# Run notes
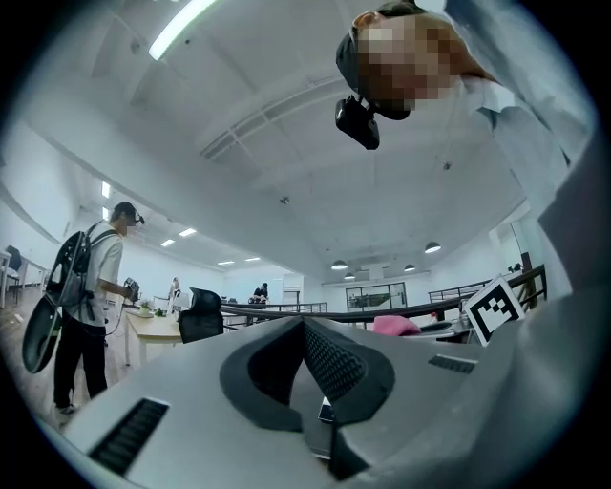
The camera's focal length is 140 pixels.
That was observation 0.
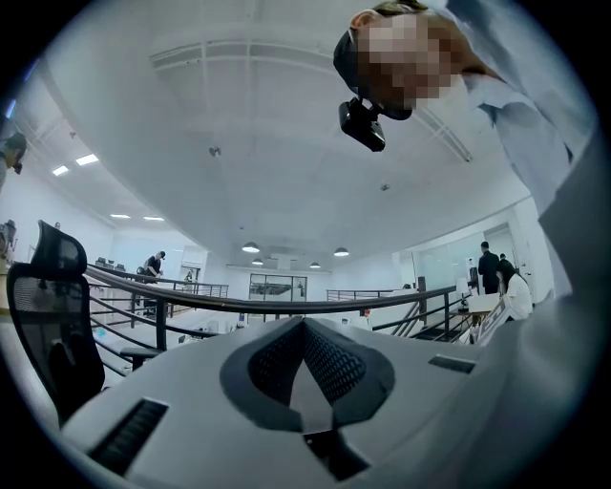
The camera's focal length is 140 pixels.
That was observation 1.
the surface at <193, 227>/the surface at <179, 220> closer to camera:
the surface at <179, 220>
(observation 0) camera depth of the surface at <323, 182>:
3.18 meters
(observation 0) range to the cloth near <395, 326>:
0.20 meters
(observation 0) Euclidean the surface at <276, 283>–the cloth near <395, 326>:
5.89 meters
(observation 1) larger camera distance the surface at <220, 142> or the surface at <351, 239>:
the surface at <351, 239>
